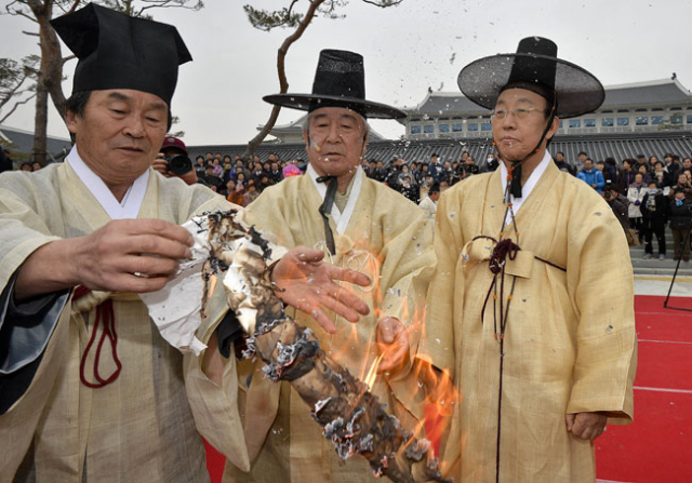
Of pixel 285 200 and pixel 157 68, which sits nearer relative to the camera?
pixel 157 68

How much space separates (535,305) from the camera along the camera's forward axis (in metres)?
2.15

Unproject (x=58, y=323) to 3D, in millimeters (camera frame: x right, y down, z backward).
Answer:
(-651, 186, -1071)

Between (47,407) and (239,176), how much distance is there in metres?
6.66

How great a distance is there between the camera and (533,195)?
2.29 m

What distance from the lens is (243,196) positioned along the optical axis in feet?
18.3

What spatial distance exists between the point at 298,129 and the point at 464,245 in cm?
1484

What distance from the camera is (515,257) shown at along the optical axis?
2178mm

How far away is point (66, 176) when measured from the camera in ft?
4.74

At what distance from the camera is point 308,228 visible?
2348mm

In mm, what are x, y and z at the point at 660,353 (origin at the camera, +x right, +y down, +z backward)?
(3821, 1368, -5742)

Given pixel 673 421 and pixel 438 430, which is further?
pixel 673 421

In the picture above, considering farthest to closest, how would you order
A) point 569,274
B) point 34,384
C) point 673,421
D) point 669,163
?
point 669,163 > point 673,421 > point 569,274 > point 34,384

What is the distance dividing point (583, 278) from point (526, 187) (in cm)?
52

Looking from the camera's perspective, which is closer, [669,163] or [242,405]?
[242,405]

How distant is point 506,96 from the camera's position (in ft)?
7.52

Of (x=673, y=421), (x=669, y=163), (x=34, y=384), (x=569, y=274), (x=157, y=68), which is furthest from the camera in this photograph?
(x=669, y=163)

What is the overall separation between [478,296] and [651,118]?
31553 mm

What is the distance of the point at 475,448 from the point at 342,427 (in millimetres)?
1398

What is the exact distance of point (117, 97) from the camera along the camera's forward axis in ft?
4.42

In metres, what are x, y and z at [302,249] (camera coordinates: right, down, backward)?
(-0.12, 0.02, -1.28)

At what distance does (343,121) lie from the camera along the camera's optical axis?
7.75 ft

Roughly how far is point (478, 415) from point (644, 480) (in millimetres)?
1945
